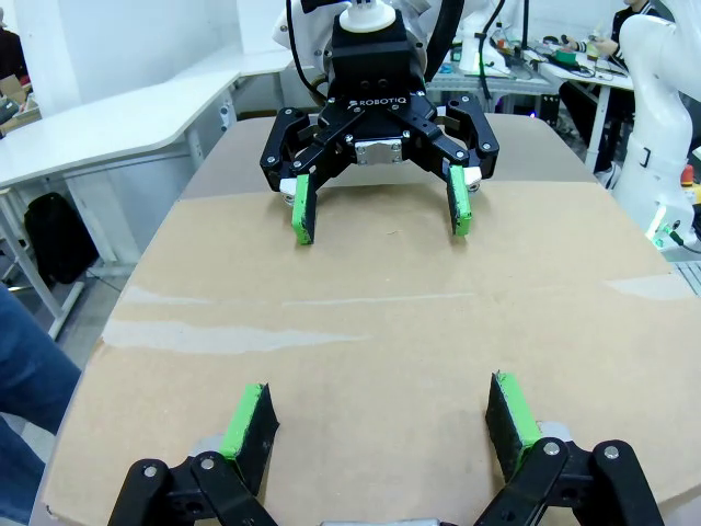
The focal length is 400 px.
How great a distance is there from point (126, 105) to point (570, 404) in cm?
122.8

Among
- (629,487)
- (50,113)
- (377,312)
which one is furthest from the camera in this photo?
(50,113)

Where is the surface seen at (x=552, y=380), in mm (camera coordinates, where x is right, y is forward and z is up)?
(83, 146, -46)

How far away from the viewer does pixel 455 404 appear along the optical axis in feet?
0.470

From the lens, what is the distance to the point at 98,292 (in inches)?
64.50

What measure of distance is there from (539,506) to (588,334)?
11.4 cm

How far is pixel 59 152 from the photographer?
2.447ft

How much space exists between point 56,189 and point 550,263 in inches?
85.42

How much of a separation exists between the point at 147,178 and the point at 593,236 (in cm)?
182.5

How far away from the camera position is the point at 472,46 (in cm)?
137.7

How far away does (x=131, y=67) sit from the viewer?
1.503 m

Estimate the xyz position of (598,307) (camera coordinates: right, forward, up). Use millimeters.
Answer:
(124, 172, -19)

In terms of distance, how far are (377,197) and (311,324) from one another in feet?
0.416

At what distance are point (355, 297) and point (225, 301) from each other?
0.066 m

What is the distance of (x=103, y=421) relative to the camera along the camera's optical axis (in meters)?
0.147

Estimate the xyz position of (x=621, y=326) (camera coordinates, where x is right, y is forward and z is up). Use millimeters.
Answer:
(132, 161, -28)

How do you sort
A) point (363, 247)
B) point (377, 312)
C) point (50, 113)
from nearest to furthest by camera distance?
point (377, 312) < point (363, 247) < point (50, 113)

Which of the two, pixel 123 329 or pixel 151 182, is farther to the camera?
pixel 151 182

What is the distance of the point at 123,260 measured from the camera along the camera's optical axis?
1749 mm

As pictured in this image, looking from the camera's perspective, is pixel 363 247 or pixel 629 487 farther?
pixel 363 247

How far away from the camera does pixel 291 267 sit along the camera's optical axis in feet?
0.694

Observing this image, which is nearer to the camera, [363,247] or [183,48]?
[363,247]

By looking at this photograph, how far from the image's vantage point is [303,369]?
16.1cm
